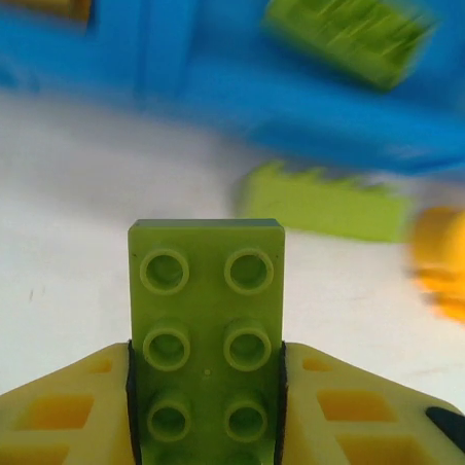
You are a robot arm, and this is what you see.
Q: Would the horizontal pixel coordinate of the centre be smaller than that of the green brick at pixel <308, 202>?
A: yes
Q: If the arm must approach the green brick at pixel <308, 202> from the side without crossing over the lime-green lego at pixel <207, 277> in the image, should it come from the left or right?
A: right
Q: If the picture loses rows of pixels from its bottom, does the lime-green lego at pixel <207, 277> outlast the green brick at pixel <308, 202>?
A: no
